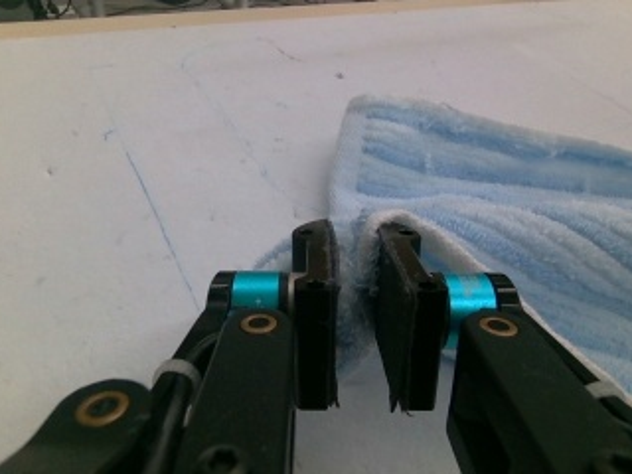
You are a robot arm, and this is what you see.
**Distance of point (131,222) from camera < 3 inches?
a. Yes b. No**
b.

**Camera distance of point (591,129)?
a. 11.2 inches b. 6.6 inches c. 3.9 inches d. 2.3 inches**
a.

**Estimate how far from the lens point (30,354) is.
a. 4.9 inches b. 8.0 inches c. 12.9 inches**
a.

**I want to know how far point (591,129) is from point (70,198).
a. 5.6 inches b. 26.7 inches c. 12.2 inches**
c.

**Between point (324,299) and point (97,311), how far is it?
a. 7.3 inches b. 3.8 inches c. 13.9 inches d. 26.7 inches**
b.

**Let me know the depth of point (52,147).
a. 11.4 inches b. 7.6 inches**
b.

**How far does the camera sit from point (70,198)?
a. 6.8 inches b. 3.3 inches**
a.

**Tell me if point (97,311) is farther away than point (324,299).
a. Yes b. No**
a.

